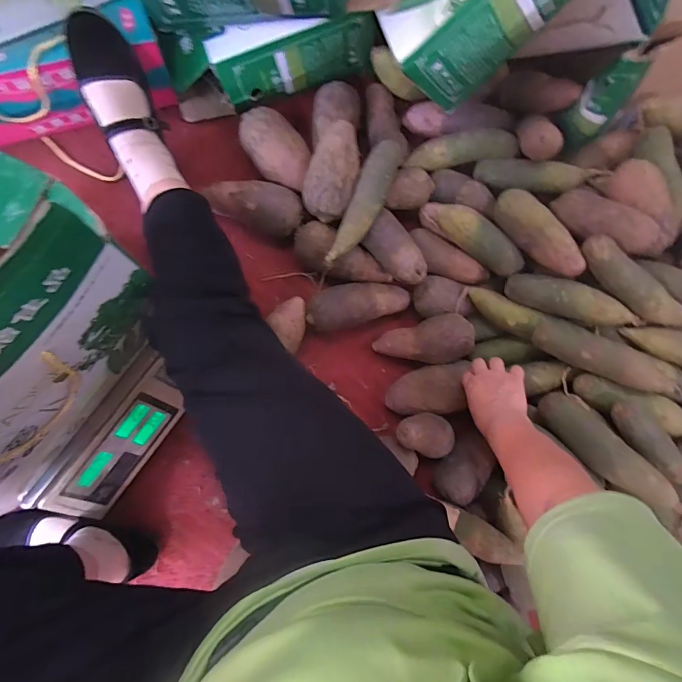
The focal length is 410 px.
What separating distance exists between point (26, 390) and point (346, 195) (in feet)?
1.653

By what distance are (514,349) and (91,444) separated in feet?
2.246

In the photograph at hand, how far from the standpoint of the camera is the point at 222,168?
0.780 meters

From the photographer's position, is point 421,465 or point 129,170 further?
point 421,465

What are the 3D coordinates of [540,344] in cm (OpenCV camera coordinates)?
(32.3, 0.6, 66.0)

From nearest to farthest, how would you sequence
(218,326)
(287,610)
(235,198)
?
(287,610) → (218,326) → (235,198)

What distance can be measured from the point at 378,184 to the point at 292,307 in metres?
0.243

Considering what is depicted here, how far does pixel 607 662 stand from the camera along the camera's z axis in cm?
17.1

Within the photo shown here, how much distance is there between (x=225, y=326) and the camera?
1.432 feet

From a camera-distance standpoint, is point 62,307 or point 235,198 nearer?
point 62,307

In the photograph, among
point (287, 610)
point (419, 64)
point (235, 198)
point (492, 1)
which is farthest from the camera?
point (235, 198)

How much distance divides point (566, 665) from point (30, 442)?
0.511m

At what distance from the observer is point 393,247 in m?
0.660

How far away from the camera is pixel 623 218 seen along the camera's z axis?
60.8 centimetres

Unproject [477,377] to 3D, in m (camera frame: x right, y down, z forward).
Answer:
(0.202, 0.054, 0.607)

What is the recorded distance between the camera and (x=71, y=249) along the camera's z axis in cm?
30.9

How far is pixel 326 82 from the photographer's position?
0.730 m

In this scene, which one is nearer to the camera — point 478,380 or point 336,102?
point 478,380

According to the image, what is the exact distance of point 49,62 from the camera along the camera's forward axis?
0.573m

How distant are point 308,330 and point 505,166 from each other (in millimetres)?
438

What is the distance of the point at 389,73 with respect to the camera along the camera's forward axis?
73.9 centimetres

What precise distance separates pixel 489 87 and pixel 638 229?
40.6 cm

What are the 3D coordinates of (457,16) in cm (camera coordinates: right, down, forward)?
(14.7, -41.1, 51.6)
